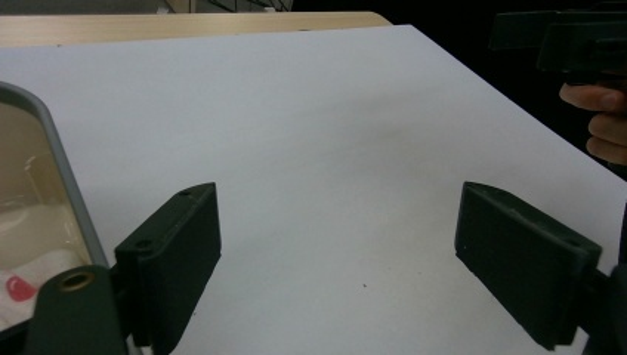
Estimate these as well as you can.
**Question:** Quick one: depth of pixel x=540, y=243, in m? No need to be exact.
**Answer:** 0.06 meters

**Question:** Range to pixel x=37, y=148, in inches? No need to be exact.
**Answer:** 7 inches

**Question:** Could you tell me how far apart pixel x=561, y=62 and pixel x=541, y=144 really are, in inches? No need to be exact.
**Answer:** 16 inches

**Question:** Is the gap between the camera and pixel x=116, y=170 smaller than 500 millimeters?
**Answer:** yes

